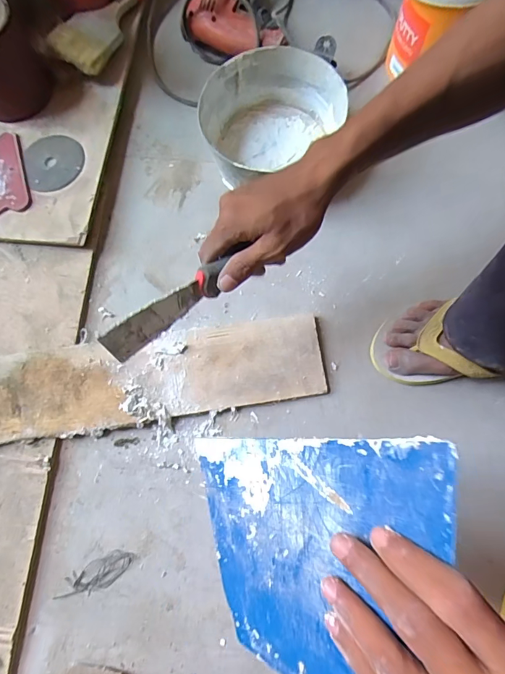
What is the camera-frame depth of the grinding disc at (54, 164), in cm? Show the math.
Edge pixels: (23, 163), (84, 163)
True size across the view ≈ 8.6 cm
Apparent size = 84 - 23 = 61 px
Focal length ≈ 390 px
Distance = focal length · true size / apparent size = 390 · 8.6 / 61 = 55.0 cm
